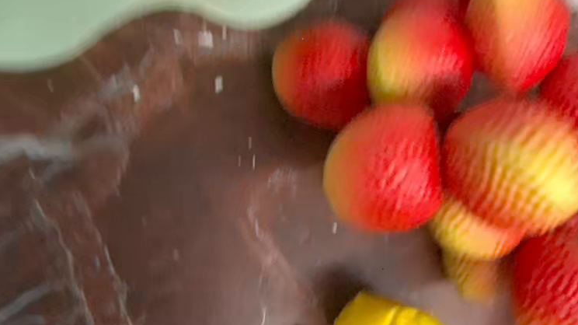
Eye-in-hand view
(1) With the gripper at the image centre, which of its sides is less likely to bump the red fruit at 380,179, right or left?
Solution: left
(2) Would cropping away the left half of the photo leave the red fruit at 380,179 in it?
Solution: yes
